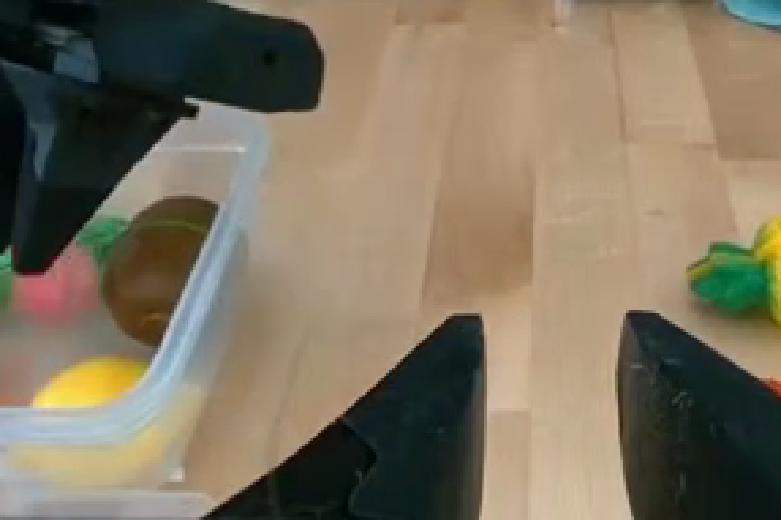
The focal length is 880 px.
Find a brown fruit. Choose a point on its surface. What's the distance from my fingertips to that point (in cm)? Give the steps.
Where the fingertips would meet: pixel (557, 353), depth ≈ 11.0 cm
Brown fruit: pixel (151, 260), depth ≈ 33.2 cm
Forward = object depth - fingertip depth = 33.2 - 11.0 = 22.2 cm
Right of the fingertips ≈ -13.3 cm
Down from the fingertips ≈ 0.4 cm
Straight-line distance = √(forward² + right² + down²) = √(22.2² + (-13.3)² + 0.4²) = 25.9 cm
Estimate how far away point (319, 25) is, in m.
0.574
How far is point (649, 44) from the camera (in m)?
0.532
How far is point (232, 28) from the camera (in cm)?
24.9
